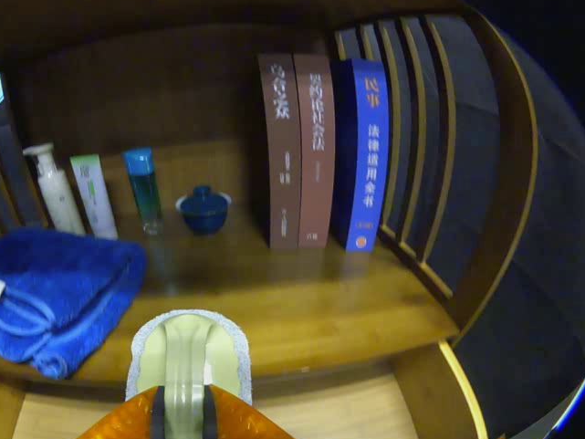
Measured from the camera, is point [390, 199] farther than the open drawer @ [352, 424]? Yes
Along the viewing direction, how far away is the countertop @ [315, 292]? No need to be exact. Its depth is about 12 inches.
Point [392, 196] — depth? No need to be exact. The camera is 16 inches from point [392, 196].
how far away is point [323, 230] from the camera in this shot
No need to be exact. Around 15 inches.
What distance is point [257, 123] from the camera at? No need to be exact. Close to 18 inches.
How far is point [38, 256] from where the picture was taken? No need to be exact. It's 9 inches away.
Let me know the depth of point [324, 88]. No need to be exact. It's 12 inches away.
